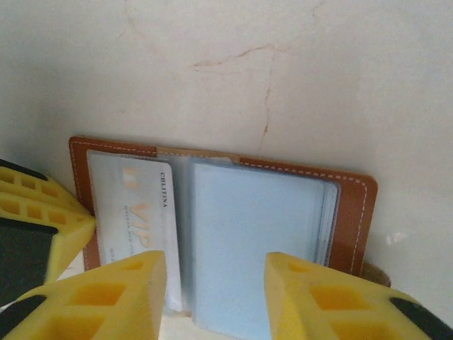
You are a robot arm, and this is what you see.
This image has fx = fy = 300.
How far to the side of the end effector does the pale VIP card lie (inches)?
Left 1.7 in.

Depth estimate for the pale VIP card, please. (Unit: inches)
6.3 in.

